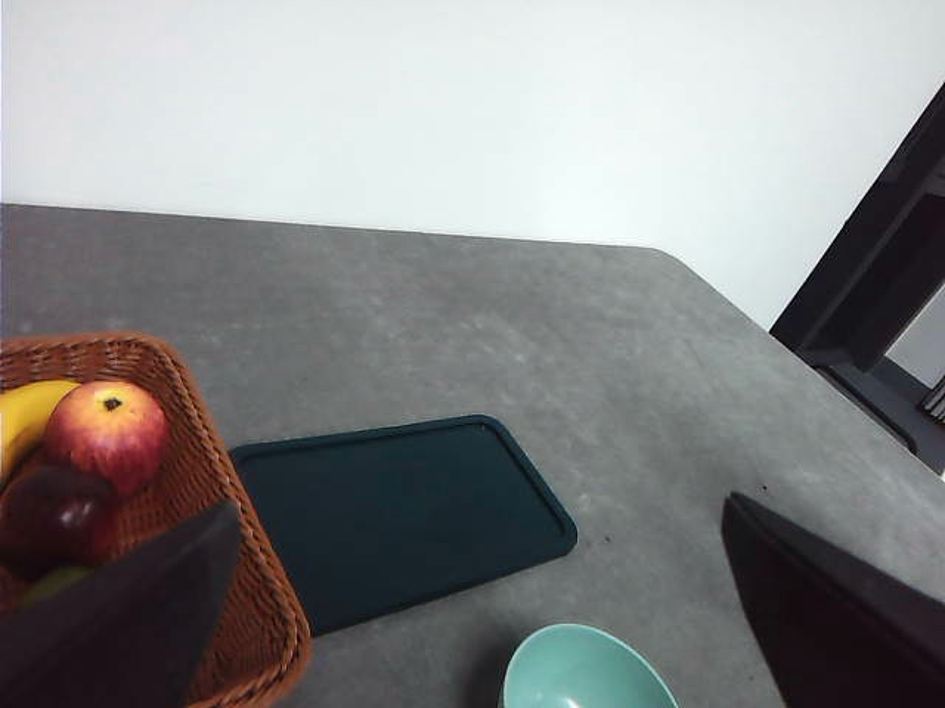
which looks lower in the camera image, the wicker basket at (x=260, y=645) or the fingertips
the wicker basket at (x=260, y=645)
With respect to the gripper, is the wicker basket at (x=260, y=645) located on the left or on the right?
left
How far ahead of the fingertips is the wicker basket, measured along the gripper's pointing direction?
18.4 centimetres
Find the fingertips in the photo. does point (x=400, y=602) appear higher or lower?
lower
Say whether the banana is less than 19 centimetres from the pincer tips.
no
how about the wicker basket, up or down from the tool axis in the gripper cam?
down
